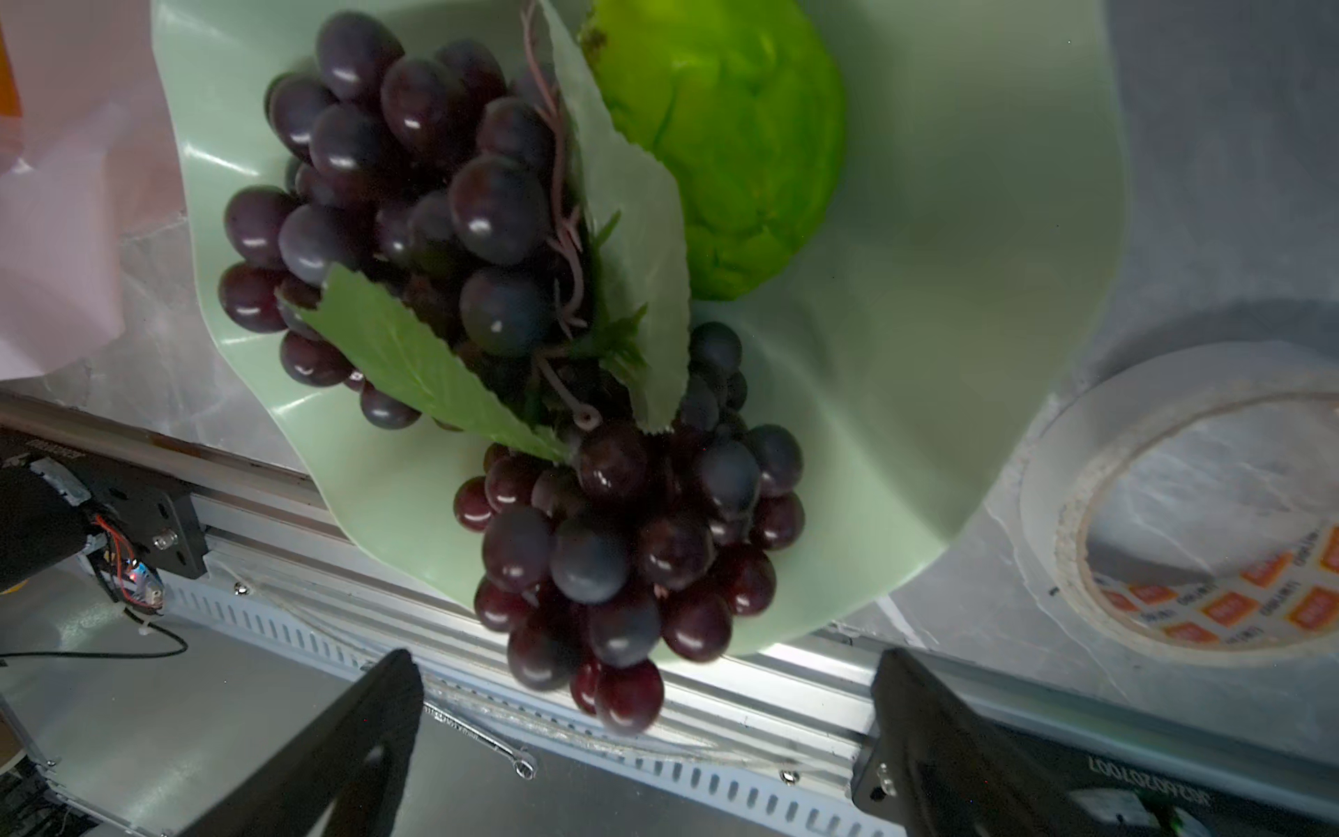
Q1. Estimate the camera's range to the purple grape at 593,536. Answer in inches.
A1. In camera coordinates, the purple grape at 593,536 has a depth of 4.0 in.

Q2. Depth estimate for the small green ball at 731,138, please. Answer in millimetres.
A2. Measured from the camera, the small green ball at 731,138 is 92 mm away.

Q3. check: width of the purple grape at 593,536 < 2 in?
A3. Yes

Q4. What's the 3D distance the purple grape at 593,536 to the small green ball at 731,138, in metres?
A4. Measured in 3D, the distance from the purple grape at 593,536 to the small green ball at 731,138 is 0.080 m.

